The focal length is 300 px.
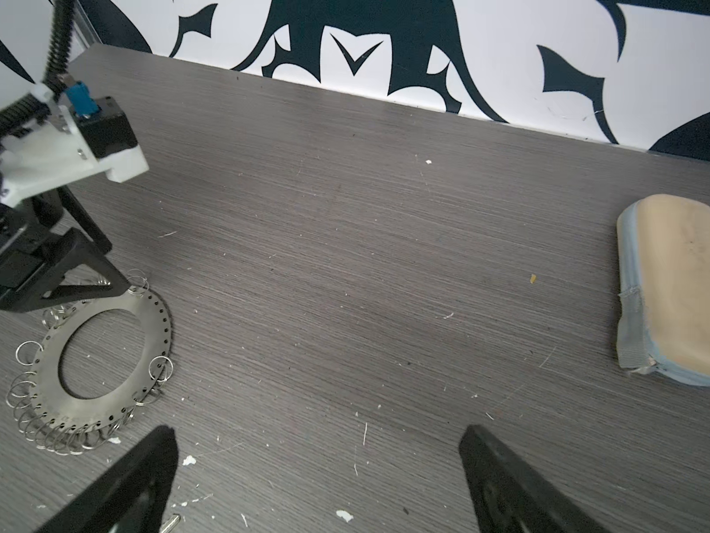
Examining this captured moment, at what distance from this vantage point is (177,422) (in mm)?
252

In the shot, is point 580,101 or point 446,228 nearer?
point 446,228

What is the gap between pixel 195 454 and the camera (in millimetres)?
241

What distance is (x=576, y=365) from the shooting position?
30.2 centimetres

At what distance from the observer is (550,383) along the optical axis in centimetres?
29.2

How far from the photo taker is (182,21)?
518 mm

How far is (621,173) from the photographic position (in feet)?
1.405

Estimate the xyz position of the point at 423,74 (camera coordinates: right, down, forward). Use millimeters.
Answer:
(102, -279, 481)

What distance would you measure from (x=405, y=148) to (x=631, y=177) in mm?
283

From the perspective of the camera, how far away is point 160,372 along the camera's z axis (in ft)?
0.891

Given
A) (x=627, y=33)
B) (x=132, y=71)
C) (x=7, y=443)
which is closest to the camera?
(x=7, y=443)

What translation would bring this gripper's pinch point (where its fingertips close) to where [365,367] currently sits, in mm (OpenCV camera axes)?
(20, 40, 195)

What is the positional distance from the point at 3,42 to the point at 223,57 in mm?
395

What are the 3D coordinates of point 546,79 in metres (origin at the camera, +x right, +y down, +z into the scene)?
(0.259, -0.240, 0.446)

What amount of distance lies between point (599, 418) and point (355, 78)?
525 mm

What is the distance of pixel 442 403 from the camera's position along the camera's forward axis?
0.910ft

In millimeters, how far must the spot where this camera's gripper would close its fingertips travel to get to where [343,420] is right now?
188

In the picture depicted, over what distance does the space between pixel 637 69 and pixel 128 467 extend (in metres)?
0.594

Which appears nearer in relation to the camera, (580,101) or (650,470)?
(650,470)

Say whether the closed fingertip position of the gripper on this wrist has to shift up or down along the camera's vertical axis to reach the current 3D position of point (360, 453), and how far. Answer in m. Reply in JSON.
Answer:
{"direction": "down", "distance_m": 0.097}

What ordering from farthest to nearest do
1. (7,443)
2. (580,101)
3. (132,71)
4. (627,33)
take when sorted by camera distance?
(132,71)
(580,101)
(627,33)
(7,443)

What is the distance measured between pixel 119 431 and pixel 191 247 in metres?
0.189

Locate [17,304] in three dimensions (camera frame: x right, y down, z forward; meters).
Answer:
(-0.236, 0.024, 0.181)

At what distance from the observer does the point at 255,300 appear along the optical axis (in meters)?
0.314

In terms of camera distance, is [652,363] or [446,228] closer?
[652,363]

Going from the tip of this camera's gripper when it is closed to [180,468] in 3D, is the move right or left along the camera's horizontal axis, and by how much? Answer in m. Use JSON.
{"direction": "left", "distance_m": 0.036}

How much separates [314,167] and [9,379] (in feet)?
1.326
